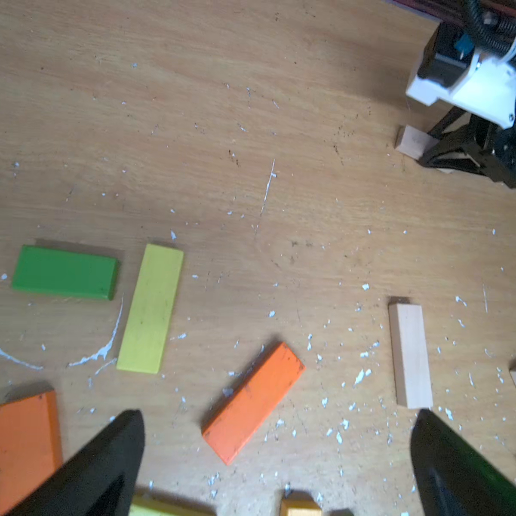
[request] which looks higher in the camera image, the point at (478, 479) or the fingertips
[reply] the fingertips
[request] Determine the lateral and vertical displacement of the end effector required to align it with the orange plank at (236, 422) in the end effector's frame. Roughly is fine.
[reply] 1in to the left and 4in down
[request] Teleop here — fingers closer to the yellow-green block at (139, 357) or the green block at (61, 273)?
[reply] the yellow-green block
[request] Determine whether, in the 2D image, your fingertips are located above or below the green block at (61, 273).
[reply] below
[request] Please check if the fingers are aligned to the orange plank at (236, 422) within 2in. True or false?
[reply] false
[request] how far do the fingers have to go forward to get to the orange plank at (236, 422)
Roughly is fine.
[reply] 3in
